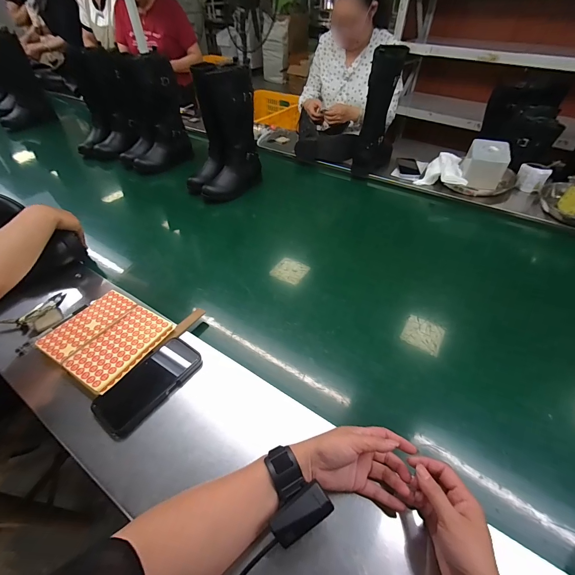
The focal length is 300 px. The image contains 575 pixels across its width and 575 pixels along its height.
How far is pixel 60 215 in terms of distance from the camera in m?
0.64

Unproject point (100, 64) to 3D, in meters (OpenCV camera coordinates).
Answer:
(-0.681, -0.814, 1.080)

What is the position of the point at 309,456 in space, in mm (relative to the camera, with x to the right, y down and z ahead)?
(28, 213, 372)

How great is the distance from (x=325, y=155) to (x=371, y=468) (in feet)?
3.37

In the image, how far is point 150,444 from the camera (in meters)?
0.43

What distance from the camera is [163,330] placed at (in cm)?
55.0

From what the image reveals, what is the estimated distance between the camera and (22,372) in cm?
58.1

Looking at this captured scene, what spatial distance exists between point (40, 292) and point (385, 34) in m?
1.57

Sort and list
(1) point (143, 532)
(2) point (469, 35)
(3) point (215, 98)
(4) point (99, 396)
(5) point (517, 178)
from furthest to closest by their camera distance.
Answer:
(2) point (469, 35) → (5) point (517, 178) → (3) point (215, 98) → (4) point (99, 396) → (1) point (143, 532)

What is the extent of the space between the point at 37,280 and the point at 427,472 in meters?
0.82

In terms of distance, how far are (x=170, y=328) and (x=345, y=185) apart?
878mm

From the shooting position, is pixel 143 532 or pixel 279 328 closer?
pixel 143 532

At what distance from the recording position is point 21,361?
58.4cm

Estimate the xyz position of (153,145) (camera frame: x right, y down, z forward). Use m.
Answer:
(-0.511, -0.539, 1.125)

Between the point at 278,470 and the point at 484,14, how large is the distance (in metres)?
2.69

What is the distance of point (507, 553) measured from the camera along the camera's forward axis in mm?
354

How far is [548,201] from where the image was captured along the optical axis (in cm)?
90.7

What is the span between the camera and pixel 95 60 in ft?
3.49

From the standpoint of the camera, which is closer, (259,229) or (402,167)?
(259,229)

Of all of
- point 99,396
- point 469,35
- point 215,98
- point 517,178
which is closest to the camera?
point 99,396

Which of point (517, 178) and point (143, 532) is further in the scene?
point (517, 178)

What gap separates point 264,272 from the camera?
740 millimetres

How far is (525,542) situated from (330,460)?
0.27 meters
